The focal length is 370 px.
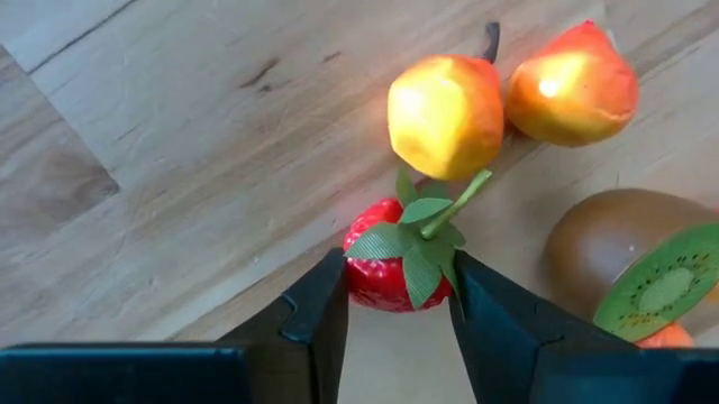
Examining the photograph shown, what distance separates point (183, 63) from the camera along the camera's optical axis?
9.6 centimetres

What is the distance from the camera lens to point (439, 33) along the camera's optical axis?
105 mm

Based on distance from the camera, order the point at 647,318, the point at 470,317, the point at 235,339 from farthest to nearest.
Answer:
the point at 647,318 > the point at 470,317 > the point at 235,339

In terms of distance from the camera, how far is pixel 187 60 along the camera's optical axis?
9.6cm

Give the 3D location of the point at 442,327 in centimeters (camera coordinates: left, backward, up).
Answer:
(-2.9, -12.9, -4.3)

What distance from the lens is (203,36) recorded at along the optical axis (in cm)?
9.5

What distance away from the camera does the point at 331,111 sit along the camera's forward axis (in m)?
0.105

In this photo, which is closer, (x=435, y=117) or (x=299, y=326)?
(x=299, y=326)

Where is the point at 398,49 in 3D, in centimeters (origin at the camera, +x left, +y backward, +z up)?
(-1.1, -10.5, 4.5)

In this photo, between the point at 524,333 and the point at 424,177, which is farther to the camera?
the point at 424,177

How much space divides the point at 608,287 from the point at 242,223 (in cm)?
10.1

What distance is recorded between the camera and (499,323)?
0.068 m

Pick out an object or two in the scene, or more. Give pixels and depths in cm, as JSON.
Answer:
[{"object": "red strawberry", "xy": [393, 273], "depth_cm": 9.2}]

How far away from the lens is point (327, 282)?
0.080m

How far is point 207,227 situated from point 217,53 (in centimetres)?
4.9

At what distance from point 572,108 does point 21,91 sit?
139 mm

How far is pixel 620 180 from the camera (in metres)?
0.127

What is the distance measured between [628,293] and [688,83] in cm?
8.1
